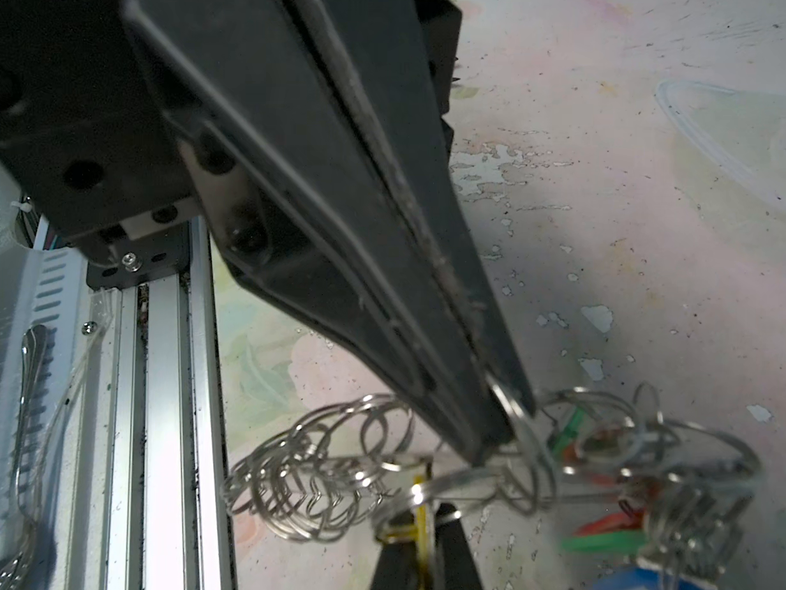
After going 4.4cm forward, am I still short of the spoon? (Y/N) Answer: Y.
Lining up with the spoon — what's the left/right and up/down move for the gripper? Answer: Left: 21.1cm, down: 13.0cm.
